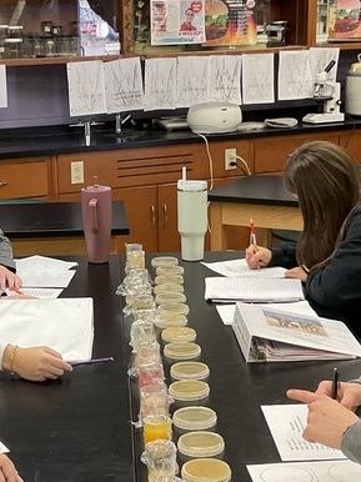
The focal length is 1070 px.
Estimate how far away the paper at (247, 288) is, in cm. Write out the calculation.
Endpoints: (204, 290), (302, 289)
Physical size ≈ 28.9 cm
Size in pixels = √((302 - 204)² + (290 - 289)²) = 98 px
Depth = focal length × physical size / size in pixels = 1070 × 28.9 / 98 = 315.5 cm
